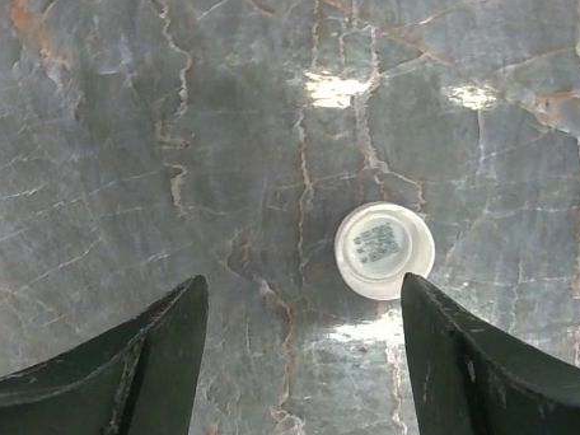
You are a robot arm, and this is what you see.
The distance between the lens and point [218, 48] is 152 mm.
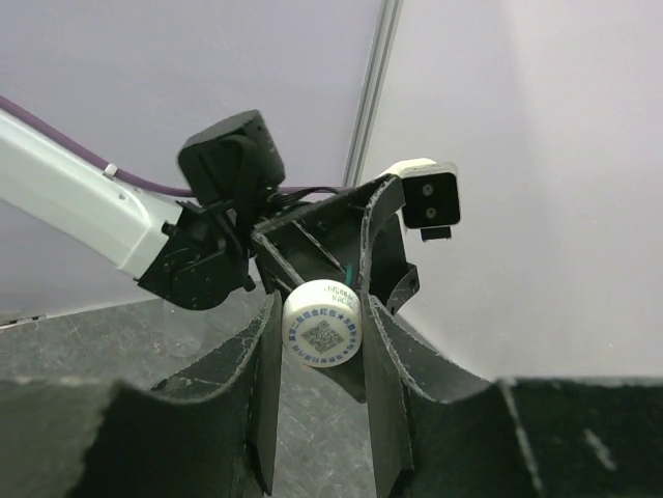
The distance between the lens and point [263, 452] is 79 mm.
